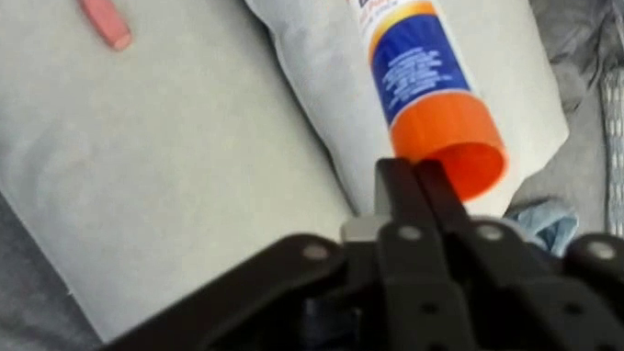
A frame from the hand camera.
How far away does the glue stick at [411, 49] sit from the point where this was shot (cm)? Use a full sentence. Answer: The glue stick at [411, 49] lies at roughly 18.6 centimetres from the camera.
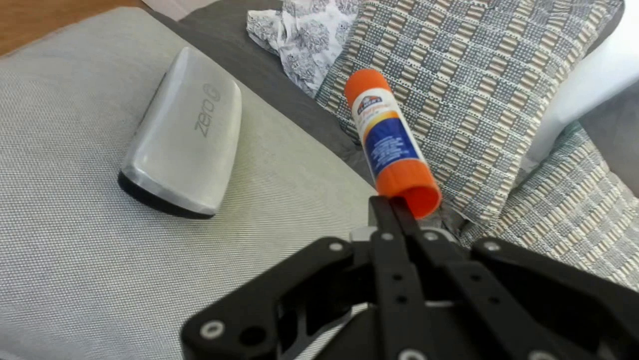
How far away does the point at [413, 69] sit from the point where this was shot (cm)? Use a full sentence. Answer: The point at [413, 69] lies at roughly 71.9 centimetres from the camera.
